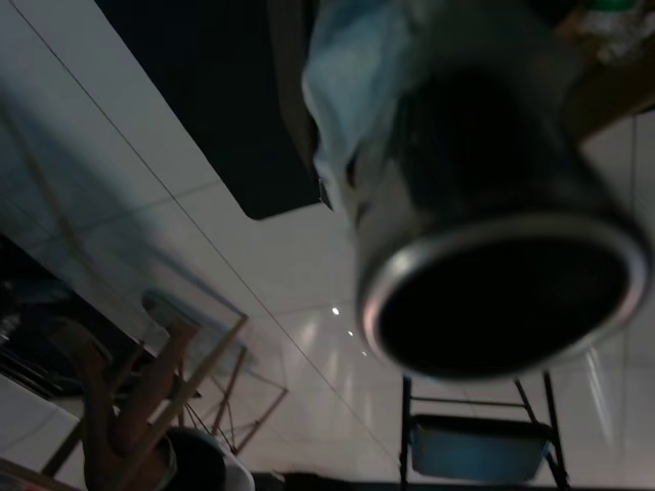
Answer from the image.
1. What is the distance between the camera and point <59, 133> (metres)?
Roughly 0.990 m.
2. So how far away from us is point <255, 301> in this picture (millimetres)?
Roughly 1306 mm.
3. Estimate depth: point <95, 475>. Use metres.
Roughly 1.065 m.
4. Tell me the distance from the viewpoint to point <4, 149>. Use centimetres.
Roughly 105.1 cm.
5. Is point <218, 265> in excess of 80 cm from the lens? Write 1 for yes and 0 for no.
1
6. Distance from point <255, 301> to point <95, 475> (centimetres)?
Roughly 63.6 cm.
